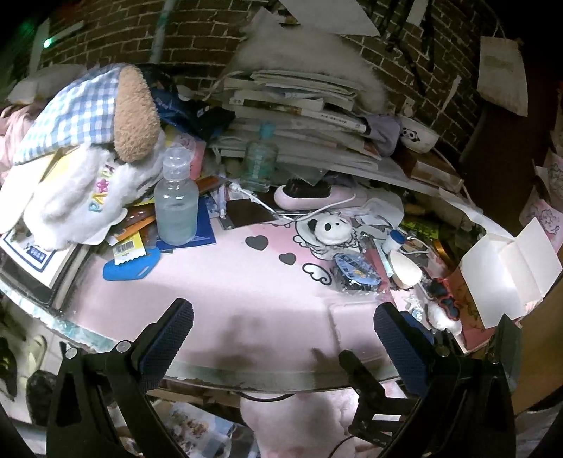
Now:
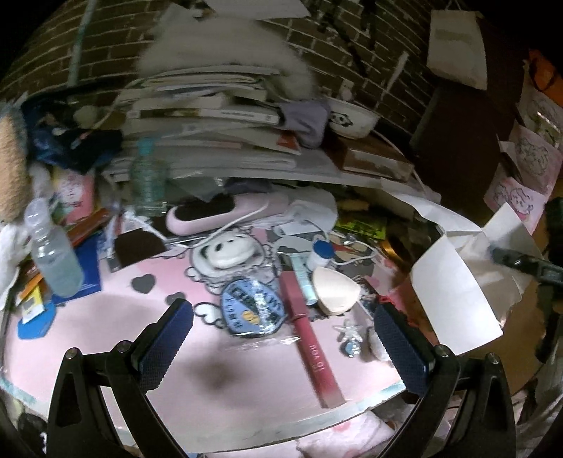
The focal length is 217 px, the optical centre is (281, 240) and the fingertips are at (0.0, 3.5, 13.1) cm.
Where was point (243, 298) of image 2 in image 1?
[351, 262]
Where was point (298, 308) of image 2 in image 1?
[382, 276]
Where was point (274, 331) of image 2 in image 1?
[378, 287]
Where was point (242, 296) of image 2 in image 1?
[349, 260]
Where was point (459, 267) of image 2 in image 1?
[496, 261]
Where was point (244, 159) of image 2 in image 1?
[339, 157]
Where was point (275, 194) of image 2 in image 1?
[357, 190]
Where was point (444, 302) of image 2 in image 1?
[485, 289]
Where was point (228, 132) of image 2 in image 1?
[327, 133]
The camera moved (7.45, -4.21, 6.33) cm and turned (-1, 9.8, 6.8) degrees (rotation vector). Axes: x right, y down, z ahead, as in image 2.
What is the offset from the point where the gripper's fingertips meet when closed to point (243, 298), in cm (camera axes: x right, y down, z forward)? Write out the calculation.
Match in image 1: (351, 262)
Lens distortion: small
Corrected for the turn = (351, 262) rotated by (1, -9.8, -6.8) degrees = (314, 251)
Shift in x = 314 - 243 = 71 px
Pixels from centre = 314 - 281 = 33 px
Depth = (focal length * move right - pixels from centre * move ahead) / shift = (217 * 7.45 - 33 * 6.33) / 71 = (1616.65 - 208.89) / 71 = 1407.76 / 71 = 19.8 cm
Right of the camera ≈ -3.6 cm
Down from the camera ≈ 5.6 cm
From the fingertips = (right, down, depth) - fingertips = (-3.6, 5.6, 19.8) - (0.0, 3.5, 13.1) = (-3.6, 2.1, 6.7) cm
Would closing now pinch that exact spot? no
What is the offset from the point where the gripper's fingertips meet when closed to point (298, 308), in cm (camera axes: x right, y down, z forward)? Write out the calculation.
Match in image 1: (382, 276)
Lens distortion: small
Corrected for the turn = (382, 276) rotated by (1, -9.8, -6.8) degrees = (343, 261)
Shift in y = 261 - 308 = -47 px
Pixels from centre = 261 - 240 = 21 px
Depth = (focal length * move down - pixels from centre * move ahead) / shift = (217 * (-4.21) - 21 * 6.33) / (-47) = (-913.57 - 132.93) / (-47) = -1046.5 / (-47) = 22.3 cm
Right of the camera ≈ 1.8 cm
Down from the camera ≈ 7.3 cm
From the fingertips = (right, down, depth) - fingertips = (1.8, 7.3, 22.3) - (0.0, 3.5, 13.1) = (1.8, 3.8, 9.2) cm
Would closing now pinch that exact spot? no
